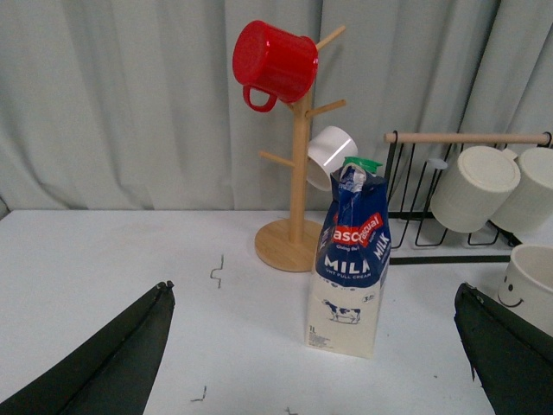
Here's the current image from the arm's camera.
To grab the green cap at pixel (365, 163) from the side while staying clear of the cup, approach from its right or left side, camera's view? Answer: Right.
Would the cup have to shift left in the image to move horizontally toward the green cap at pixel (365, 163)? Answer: No.
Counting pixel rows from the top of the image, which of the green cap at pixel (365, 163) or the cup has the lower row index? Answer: The cup.
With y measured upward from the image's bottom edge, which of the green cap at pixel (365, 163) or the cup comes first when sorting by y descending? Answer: The cup.
